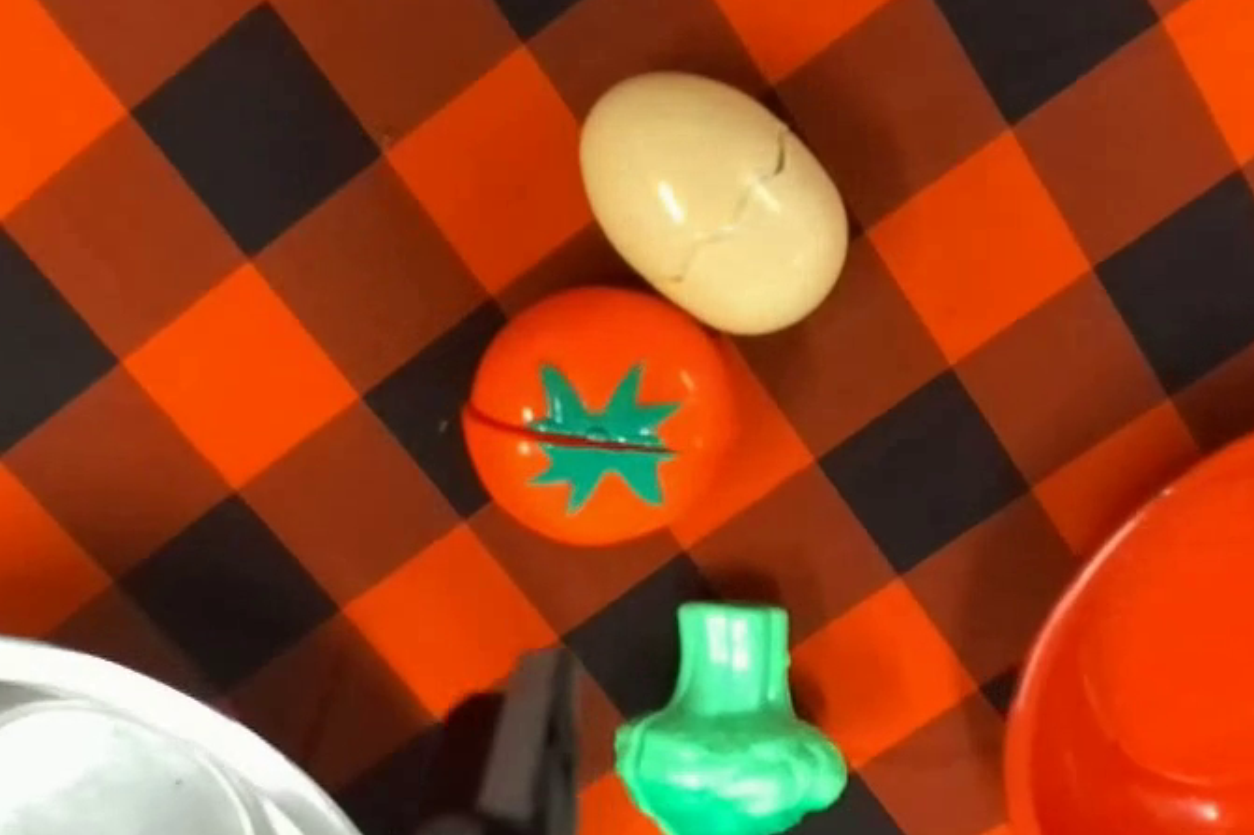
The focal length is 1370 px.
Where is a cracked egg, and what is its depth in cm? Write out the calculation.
Pixel: (716, 204)
Opposite edges: (597, 99), (825, 298)
Apparent size = sqrt((825 - 597)**2 + (298 - 99)**2) = 303 px
Physical size ~ 6.4 cm
Depth = focal length * physical size / apparent size = 1370 * 6.4 / 303 = 28.9 cm
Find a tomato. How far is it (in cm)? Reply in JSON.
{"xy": [606, 413], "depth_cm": 28.9}
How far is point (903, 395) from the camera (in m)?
0.34
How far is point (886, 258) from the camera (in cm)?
32.5
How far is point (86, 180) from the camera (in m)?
0.31
